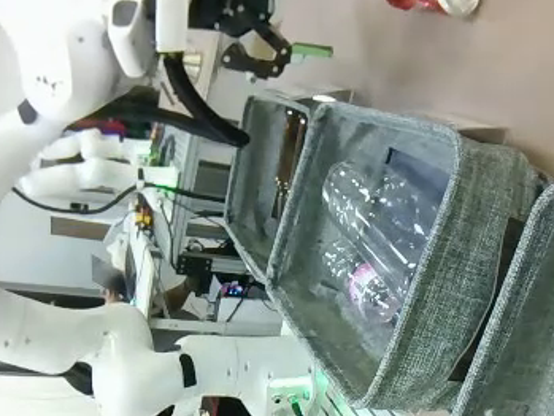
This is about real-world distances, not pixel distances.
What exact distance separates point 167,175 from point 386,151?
1871mm

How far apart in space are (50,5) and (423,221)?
1.373 feet

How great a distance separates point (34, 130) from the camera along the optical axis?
597 millimetres

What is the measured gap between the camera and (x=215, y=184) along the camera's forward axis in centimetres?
251.9

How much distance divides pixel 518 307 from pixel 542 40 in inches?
9.45

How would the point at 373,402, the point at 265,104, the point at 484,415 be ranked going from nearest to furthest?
the point at 484,415, the point at 373,402, the point at 265,104

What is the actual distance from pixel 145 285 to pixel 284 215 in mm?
1878

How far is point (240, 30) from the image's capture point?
53.6cm

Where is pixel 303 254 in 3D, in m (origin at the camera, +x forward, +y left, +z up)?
(0.663, -0.031, -0.054)

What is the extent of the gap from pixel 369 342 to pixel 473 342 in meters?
0.170

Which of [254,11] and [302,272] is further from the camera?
[302,272]

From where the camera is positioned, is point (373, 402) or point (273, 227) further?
point (273, 227)

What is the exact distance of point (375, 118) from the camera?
0.507 meters

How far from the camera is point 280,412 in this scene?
981mm

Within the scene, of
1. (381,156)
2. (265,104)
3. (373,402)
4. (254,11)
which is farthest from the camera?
(265,104)

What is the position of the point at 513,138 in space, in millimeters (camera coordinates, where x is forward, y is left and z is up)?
(453, -196, 62)

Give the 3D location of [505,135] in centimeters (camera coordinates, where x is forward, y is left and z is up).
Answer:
(46.4, -19.3, 6.6)

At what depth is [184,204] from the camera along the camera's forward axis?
237.8cm

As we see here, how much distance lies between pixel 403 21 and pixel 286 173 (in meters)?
0.279

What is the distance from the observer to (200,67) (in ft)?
7.409

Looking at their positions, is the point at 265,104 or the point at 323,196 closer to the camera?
the point at 323,196

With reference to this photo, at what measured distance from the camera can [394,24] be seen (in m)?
0.662

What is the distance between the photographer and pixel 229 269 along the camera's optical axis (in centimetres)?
251.3
